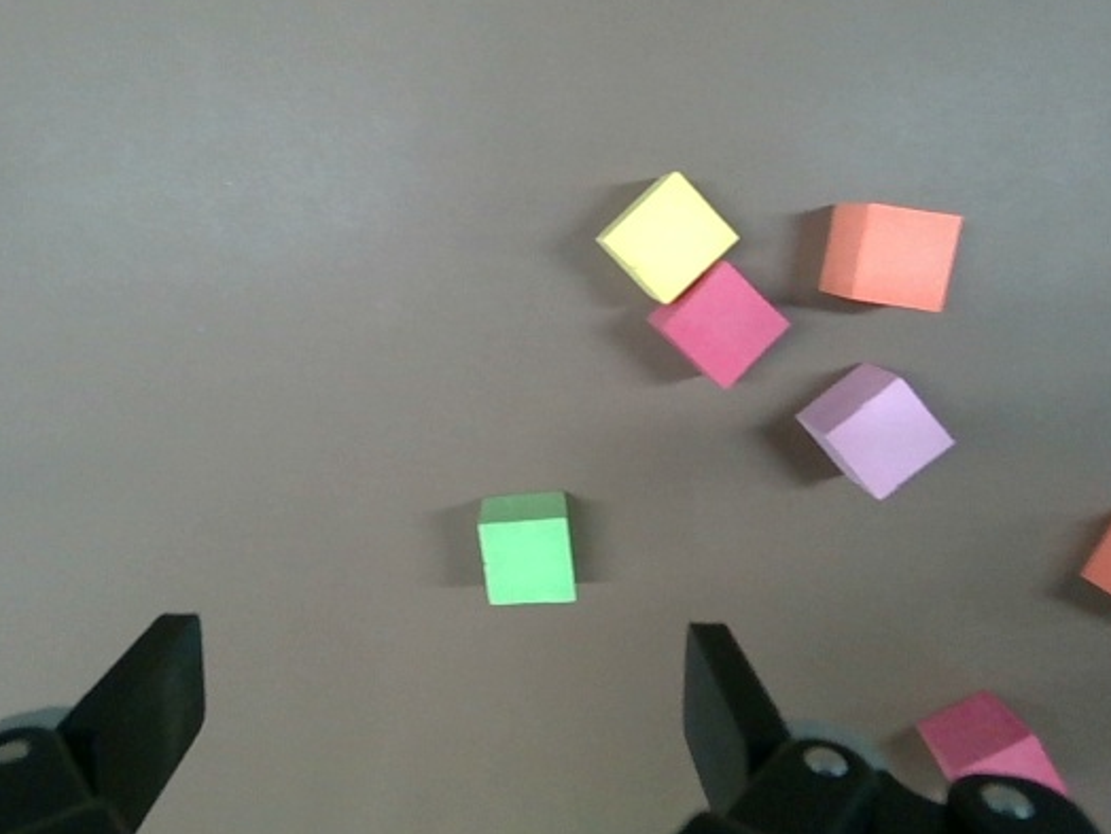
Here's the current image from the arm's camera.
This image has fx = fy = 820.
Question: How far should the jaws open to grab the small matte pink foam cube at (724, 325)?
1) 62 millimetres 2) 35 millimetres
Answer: 1

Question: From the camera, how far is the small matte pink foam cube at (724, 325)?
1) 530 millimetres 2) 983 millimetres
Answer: 1

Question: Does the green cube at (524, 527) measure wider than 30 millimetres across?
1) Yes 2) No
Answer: 1

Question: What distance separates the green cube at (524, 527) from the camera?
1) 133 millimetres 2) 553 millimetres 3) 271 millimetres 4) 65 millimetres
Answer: 2

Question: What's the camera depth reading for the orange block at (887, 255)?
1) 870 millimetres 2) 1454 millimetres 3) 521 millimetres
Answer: 3

